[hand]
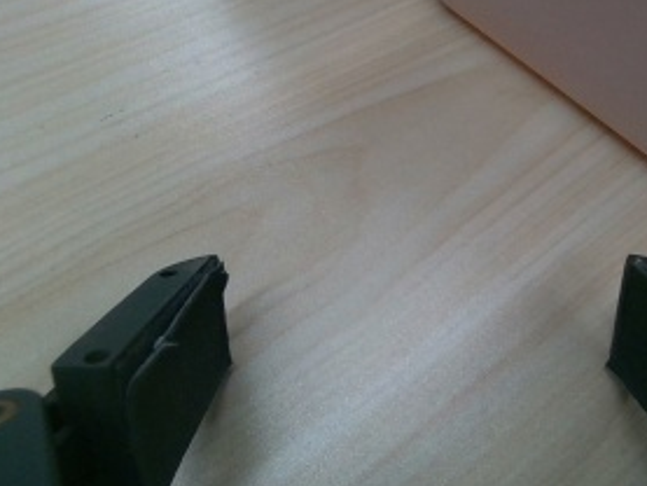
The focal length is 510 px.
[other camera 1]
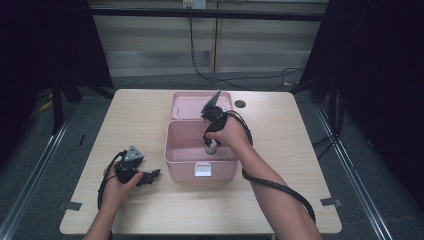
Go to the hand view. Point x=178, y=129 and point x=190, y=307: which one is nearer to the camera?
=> point x=190, y=307
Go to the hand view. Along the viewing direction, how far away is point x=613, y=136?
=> 12.8 centimeters
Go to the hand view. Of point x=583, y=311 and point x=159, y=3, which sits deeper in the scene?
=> point x=159, y=3
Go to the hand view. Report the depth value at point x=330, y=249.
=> 11.8 centimeters
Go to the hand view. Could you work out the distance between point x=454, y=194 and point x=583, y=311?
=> 4.0 centimeters
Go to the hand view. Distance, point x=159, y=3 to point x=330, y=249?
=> 10.4 centimeters
